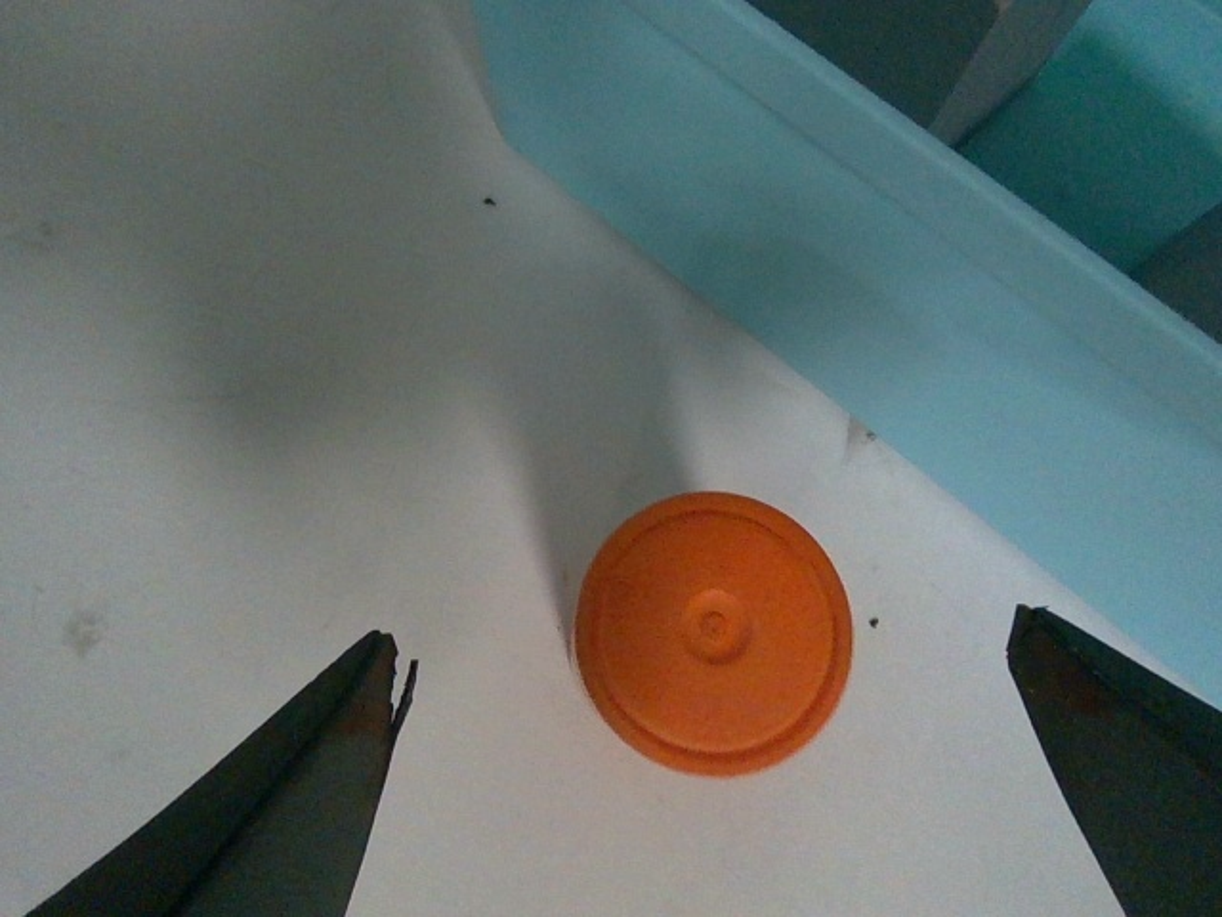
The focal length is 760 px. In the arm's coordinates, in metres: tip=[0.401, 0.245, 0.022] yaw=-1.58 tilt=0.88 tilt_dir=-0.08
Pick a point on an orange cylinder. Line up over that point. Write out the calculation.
Orange cylinder: at (715, 629)
Where the gripper would land: (649, 654)
Offset right in the picture: about 0.011 m
Offset up in the picture: about 0.004 m
Picture right, in the arm's axes = (cos(yaw), sin(yaw)) = (cos(-1.58), sin(-1.58)) = (-0.009, -1.000)
Picture up, in the arm's axes = (-sin(yaw), cos(yaw)) = (1.000, -0.009)
Move = offset right * picture right + offset up * picture up = 0.011 * (-0.009, -1.000) + 0.004 * (1.000, -0.009) = (0.004, -0.011) m
Target = tip + move = (0.401, 0.245) + (0.004, -0.011) = (0.405, 0.234) m
Length of the move = sqrt(0.004^2 + (-0.011)^2) = 0.012 m
Already lined up (within 0.02 m)? 0.012 < 0.02, so yes
